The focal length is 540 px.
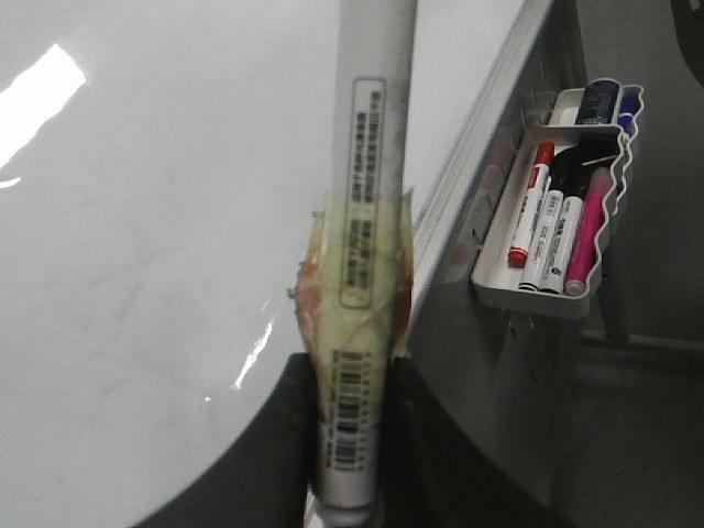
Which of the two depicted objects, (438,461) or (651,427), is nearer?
(438,461)

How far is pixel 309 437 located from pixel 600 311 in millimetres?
1056

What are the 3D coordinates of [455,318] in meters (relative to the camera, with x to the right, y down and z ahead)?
(0.078, 0.057, 0.408)

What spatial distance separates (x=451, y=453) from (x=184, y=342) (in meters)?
0.150

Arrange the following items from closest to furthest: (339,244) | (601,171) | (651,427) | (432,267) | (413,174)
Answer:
(339,244)
(432,267)
(413,174)
(601,171)
(651,427)

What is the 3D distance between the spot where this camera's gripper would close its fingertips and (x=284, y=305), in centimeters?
11.4

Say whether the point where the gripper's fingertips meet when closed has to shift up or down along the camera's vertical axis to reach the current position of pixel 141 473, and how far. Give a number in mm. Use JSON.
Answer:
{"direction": "down", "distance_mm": 45}

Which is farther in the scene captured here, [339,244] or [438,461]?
[339,244]

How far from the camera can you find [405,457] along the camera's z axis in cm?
8.4

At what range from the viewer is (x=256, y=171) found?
247 millimetres

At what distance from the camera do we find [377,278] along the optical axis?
0.103 metres

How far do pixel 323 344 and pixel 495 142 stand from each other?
264 millimetres

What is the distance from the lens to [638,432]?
3.167 feet

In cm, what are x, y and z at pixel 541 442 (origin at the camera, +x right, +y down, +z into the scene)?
(20.8, 22.0, 60.0)

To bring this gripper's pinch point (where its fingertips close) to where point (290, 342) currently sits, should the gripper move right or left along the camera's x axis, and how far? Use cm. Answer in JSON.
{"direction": "left", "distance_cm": 2.5}

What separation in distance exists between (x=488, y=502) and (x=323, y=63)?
10.11 inches

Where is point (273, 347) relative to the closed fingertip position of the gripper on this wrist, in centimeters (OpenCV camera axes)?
(-3.1, 0.9, 10.1)

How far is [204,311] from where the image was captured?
0.700ft

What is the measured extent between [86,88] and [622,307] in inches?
38.91

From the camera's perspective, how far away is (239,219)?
234 millimetres

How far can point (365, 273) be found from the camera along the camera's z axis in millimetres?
103

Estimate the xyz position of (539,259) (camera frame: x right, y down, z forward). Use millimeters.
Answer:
(148, 13, 430)

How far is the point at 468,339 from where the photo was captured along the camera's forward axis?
42.5 centimetres

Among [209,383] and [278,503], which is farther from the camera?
[209,383]

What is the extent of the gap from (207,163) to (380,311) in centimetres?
15.9

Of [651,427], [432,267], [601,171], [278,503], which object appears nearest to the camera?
[278,503]

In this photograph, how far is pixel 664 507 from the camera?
34.60 inches
